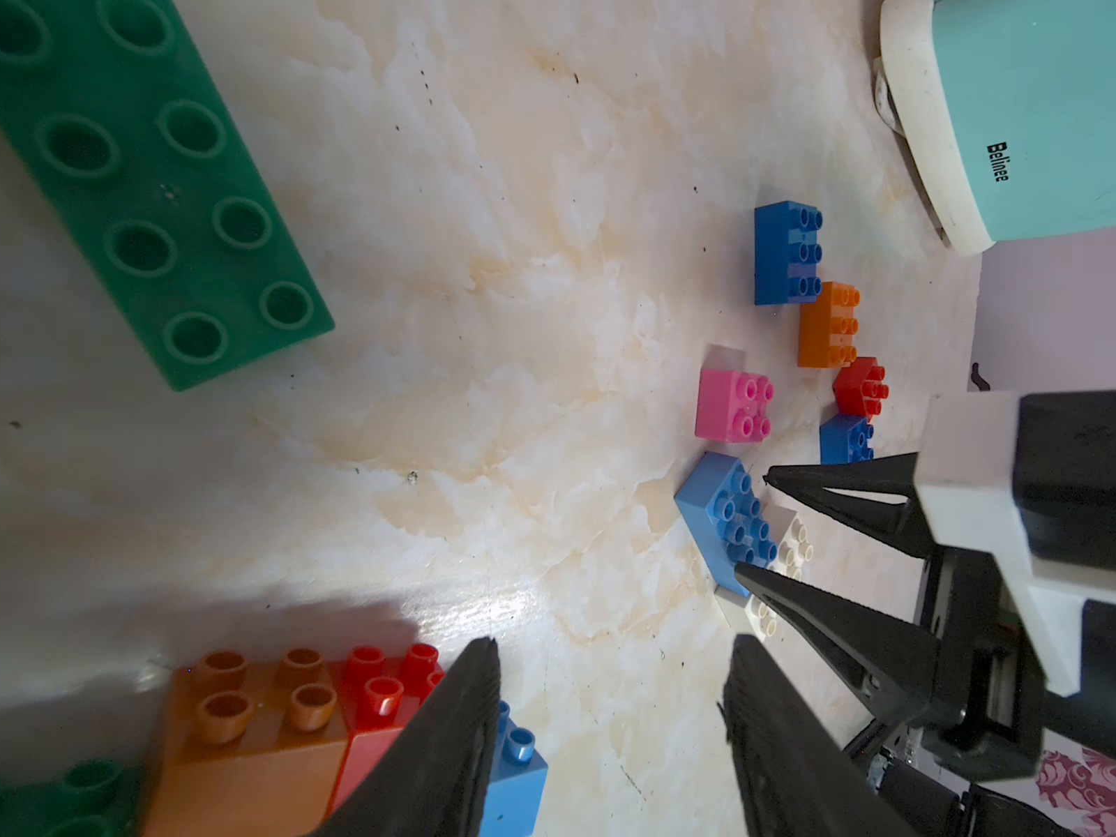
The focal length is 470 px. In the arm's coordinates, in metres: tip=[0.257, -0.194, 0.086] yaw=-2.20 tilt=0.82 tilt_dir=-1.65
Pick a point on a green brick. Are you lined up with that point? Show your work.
Green brick: pixel (89, 77)
Spot straight below the gripper: (454, 558)
Error right in the picture ~ -0.070 m
Error up in the picture ~ 0.103 m
Picture right, in the arm's axes = (cos(yaw), sin(yaw)) = (cos(-2.20), sin(-2.20)) = (-0.589, -0.808)
Picture up, in the arm's axes = (-sin(yaw), cos(yaw)) = (0.808, -0.589)
Move = error right * picture right + error up * picture up = -0.070 * (-0.589, -0.808) + 0.103 * (0.808, -0.589) = (0.124, -0.004) m
Goal = tip + move = (0.257, -0.194) + (0.124, -0.004) = (0.381, -0.198) m
Distance to move = sqrt(0.124**2 + (-0.004)**2) = 0.124 m
Lined up (within 0.02 m)? 0.124 >= 0.02, so no
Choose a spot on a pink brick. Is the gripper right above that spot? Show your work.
Pink brick: pixel (736, 396)
Spot straight below the gripper: (454, 558)
Error right in the picture ~ 0.128 m
Error up in the picture ~ 0.044 m
Picture right, in the arm's axes = (cos(yaw), sin(yaw)) = (cos(-2.20), sin(-2.20)) = (-0.589, -0.808)
Picture up, in the arm's axes = (-sin(yaw), cos(yaw)) = (0.808, -0.589)
Move = error right * picture right + error up * picture up = 0.128 * (-0.589, -0.808) + 0.044 * (0.808, -0.589) = (-0.040, -0.129) m
Goal = tip + move = (0.257, -0.194) + (-0.040, -0.129) = (0.217, -0.323) m
Distance to move = sqrt((-0.040)**2 + (-0.129)**2) = 0.135 m
Lined up (within 0.02 m)? 0.135 >= 0.02, so no
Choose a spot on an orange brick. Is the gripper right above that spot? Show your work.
Orange brick: pixel (828, 326)
Spot straight below the gripper: (454, 558)
Error right in the picture ~ 0.224 m
Error up in the picture ~ 0.078 m
Picture right, in the arm's axes = (cos(yaw), sin(yaw)) = (cos(-2.20), sin(-2.20)) = (-0.589, -0.808)
Picture up, in the arm's axes = (-sin(yaw), cos(yaw)) = (0.808, -0.589)
Move = error right * picture right + error up * picture up = 0.224 * (-0.589, -0.808) + 0.078 * (0.808, -0.589) = (-0.069, -0.227) m
Goal = tip + move = (0.257, -0.194) + (-0.069, -0.227) = (0.188, -0.421) m
Distance to move = sqrt((-0.069)**2 + (-0.227)**2) = 0.237 m
Lined up (within 0.02 m)? 0.237 >= 0.02, so no
